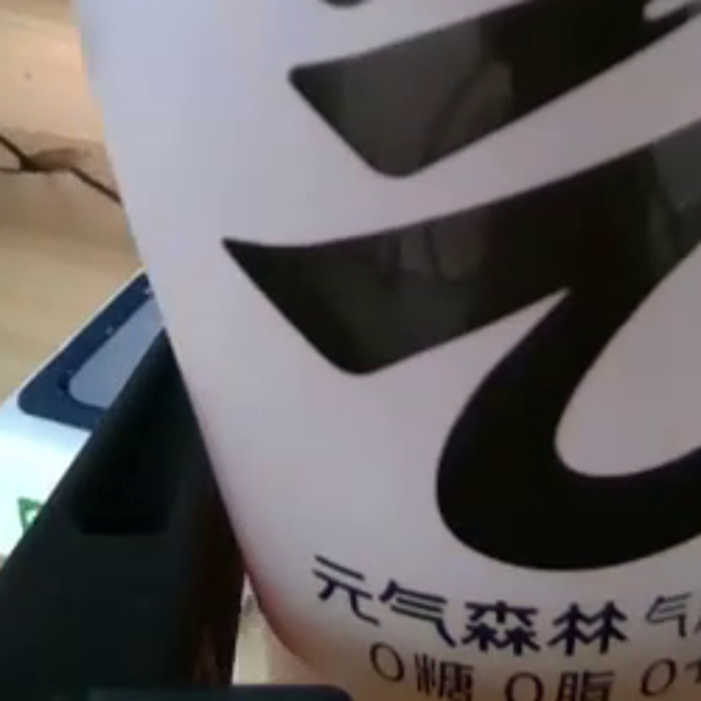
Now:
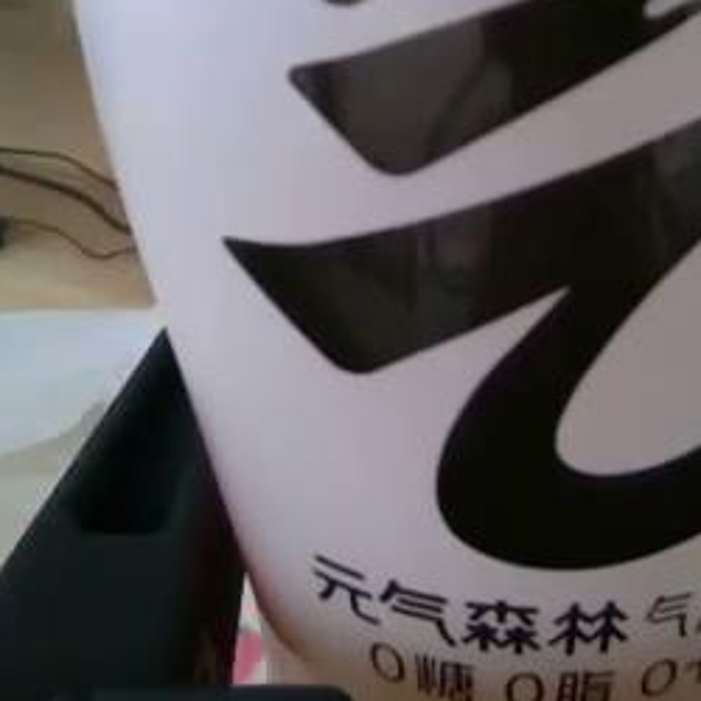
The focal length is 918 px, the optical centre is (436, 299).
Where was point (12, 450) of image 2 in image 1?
out of view
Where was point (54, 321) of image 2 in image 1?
out of view
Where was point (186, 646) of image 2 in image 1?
on the gripper
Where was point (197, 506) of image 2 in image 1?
on the gripper
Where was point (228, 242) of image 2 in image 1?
on the gripper
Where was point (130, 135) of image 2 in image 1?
moved
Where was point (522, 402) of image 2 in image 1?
on the gripper
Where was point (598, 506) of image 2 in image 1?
on the gripper
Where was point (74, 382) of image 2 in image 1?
out of view
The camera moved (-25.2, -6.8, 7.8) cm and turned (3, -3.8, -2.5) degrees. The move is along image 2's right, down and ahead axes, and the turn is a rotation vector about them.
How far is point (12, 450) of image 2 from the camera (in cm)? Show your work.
In image 1: out of view, so can't triangulate
Depth by eye ≈ 38.3 cm
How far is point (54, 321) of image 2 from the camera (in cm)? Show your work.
In image 1: out of view, so can't triangulate
Depth by eye ≈ 39.3 cm
